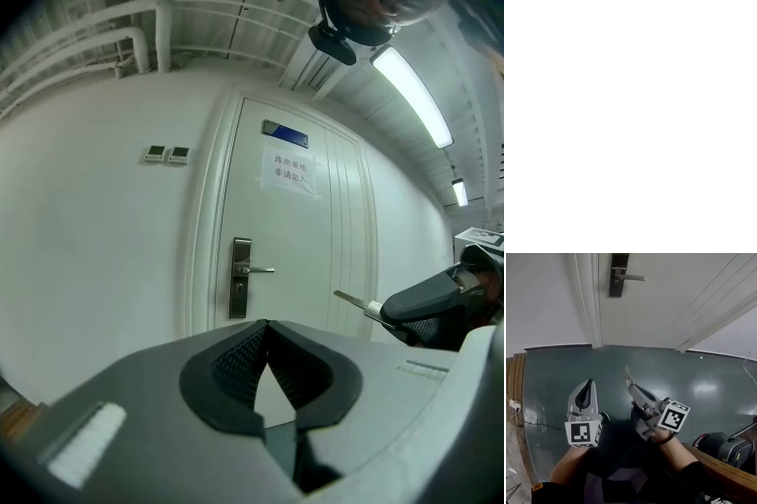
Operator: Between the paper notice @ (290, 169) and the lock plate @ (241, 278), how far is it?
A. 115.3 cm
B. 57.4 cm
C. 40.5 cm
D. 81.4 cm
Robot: B.
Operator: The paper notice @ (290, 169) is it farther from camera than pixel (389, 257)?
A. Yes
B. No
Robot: B.
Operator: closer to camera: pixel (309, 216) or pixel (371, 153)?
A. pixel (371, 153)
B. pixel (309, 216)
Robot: B.
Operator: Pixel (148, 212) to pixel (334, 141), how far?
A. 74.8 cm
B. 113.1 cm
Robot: B.
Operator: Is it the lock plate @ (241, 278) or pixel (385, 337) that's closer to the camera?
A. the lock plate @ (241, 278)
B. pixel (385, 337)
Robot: A.
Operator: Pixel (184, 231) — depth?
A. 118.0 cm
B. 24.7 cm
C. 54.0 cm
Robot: C.
